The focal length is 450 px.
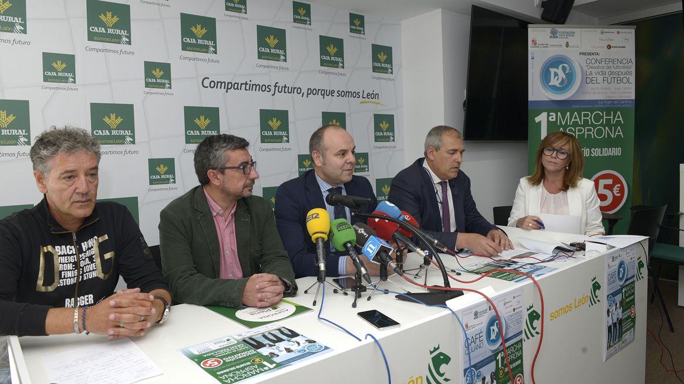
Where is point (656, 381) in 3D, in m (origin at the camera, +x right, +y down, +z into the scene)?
(1.88, 1.14, 2.71)

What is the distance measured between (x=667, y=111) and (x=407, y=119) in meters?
2.88

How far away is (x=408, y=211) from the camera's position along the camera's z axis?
8.72 feet

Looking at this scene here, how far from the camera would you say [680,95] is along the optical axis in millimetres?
4828

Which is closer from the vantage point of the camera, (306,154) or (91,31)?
(91,31)

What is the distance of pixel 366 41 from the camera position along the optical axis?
14.3ft

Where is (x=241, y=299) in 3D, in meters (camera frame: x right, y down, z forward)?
(-0.33, 0.35, 1.49)

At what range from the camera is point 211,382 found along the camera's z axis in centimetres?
99

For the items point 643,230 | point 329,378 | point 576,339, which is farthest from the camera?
point 643,230

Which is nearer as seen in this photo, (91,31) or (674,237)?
(91,31)

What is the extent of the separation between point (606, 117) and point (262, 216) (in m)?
4.00

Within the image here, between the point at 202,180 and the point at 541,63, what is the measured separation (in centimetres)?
371

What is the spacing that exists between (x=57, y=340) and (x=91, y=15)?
2.33 metres

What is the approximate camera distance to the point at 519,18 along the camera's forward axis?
4.61 metres

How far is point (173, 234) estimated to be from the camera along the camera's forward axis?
1.82 m

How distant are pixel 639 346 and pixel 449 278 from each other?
1430mm

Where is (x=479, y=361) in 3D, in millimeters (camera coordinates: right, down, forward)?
(455, 562, 1504)

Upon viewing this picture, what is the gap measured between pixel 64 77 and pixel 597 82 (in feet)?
15.1

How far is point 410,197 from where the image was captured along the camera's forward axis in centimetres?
270

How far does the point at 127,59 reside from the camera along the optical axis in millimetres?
3008

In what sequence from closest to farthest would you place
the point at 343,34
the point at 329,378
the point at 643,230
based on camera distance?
the point at 329,378, the point at 643,230, the point at 343,34

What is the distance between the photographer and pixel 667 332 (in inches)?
136

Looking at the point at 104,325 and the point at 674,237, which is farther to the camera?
the point at 674,237
